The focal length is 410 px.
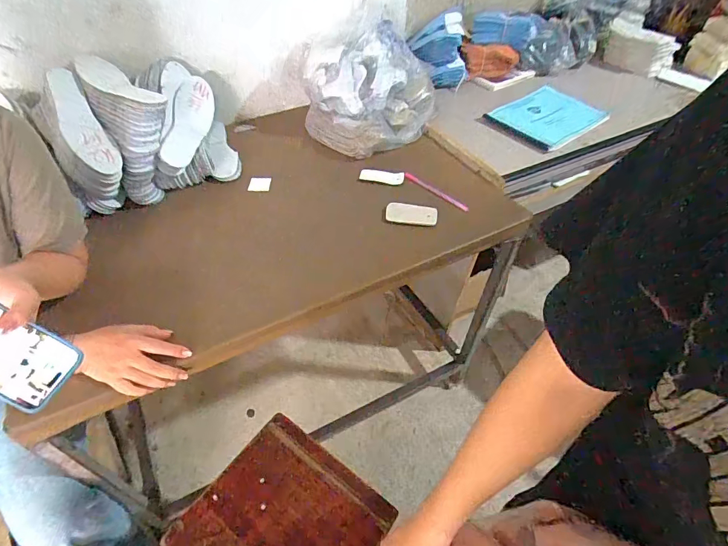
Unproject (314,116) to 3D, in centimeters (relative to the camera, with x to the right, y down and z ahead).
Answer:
(-13.2, -40.5, 105.3)

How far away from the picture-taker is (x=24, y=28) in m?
0.83

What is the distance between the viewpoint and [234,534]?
2.279 feet

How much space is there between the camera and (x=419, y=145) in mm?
1054

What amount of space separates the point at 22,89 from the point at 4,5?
15.9cm

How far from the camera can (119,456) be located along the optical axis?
114.6 centimetres

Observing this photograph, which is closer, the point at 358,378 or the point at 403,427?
the point at 403,427

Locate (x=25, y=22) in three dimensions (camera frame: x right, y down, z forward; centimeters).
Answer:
(-73.6, -54.4, 82.5)

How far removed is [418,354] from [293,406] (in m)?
0.49

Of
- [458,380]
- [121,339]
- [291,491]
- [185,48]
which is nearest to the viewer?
[121,339]

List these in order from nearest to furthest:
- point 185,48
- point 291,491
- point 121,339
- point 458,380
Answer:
point 121,339 → point 291,491 → point 185,48 → point 458,380

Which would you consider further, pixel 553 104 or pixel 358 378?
pixel 358 378

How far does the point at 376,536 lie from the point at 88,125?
970mm

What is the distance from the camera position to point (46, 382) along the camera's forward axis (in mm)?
436

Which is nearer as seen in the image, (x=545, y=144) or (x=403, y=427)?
(x=545, y=144)

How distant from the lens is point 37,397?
0.43 m

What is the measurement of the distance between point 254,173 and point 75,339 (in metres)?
0.55

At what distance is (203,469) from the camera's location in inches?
47.98

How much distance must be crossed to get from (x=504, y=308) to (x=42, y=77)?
163.6 cm

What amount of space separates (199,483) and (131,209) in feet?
2.76

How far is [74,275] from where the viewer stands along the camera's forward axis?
655mm

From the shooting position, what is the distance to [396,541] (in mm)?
508

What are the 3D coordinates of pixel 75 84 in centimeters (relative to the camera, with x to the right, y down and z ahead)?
(-62.0, -40.3, 82.5)
